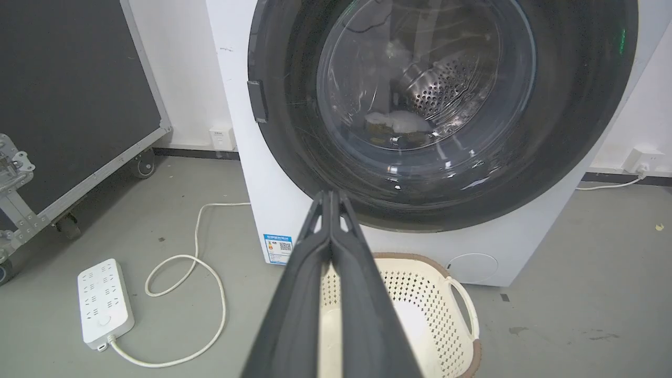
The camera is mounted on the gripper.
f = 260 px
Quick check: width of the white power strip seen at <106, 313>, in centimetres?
about 11.1 centimetres
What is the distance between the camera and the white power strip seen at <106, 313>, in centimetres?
about 57.0 centimetres
